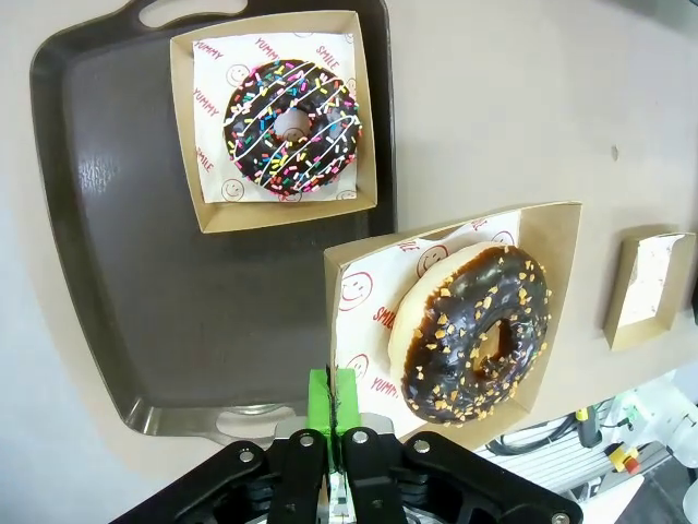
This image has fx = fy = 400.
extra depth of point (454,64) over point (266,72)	2.3in
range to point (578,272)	15.2in
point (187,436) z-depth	14.6in
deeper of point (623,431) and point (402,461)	Point (623,431)
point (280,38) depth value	9.9in
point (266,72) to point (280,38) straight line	1.7in
